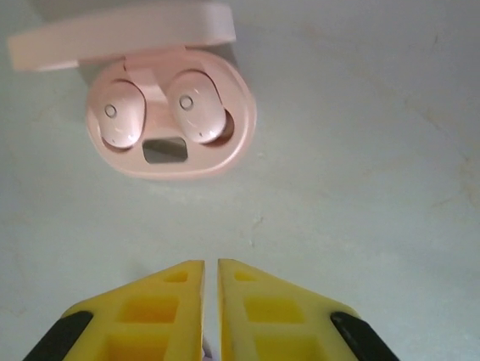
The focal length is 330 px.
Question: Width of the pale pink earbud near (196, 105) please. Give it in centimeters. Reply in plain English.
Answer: I'd estimate 1.5 cm.

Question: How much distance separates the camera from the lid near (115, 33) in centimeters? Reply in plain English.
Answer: The camera is 7.8 cm from the lid near (115, 33).

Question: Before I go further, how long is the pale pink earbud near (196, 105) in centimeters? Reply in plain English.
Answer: I'd say 2.2 cm.

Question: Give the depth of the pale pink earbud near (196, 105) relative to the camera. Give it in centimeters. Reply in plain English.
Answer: Roughly 10.0 cm.

